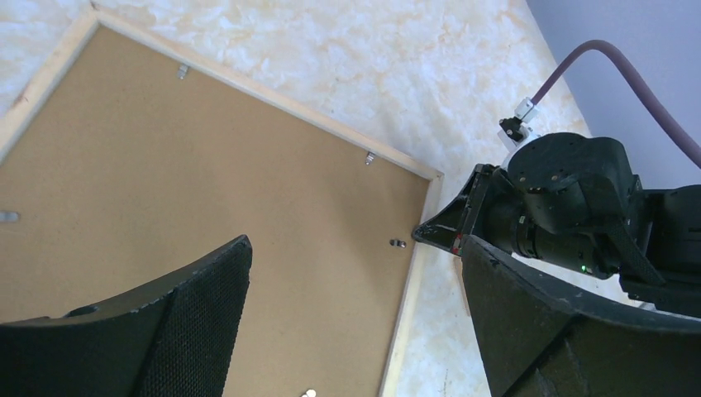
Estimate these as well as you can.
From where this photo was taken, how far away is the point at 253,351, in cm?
35.6
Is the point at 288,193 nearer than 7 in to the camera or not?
no
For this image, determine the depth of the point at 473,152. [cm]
52.5
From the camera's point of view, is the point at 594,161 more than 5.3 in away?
yes
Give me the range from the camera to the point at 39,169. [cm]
32.4
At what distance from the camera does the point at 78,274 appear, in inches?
12.5
